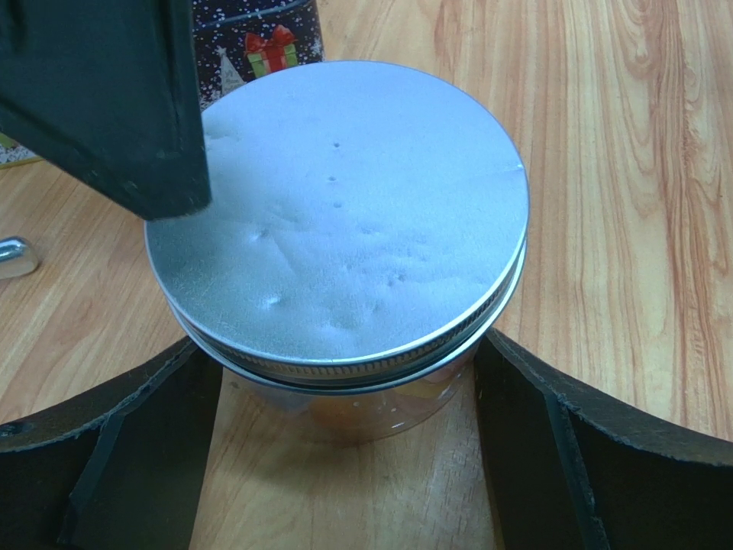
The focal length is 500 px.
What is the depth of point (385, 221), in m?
0.10
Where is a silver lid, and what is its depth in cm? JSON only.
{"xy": [339, 218], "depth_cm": 10.0}
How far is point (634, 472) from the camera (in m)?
0.06
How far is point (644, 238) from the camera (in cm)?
16.9
